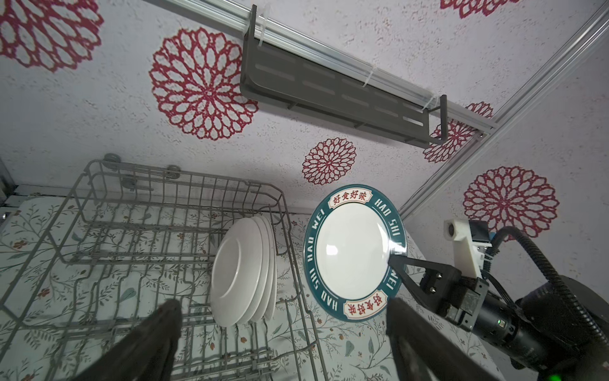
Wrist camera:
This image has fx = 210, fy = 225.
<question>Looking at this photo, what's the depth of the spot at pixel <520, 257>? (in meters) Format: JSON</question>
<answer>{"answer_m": 0.596}</answer>
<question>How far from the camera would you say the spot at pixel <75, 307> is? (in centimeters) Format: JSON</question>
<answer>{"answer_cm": 35.1}</answer>
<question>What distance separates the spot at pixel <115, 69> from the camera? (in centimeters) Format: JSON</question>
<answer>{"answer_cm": 37.3}</answer>
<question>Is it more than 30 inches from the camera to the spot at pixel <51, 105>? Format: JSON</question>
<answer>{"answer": false}</answer>
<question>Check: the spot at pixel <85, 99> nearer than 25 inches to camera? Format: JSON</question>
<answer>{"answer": true}</answer>
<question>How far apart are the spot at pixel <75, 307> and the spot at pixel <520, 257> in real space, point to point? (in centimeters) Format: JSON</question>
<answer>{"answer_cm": 103.5}</answer>
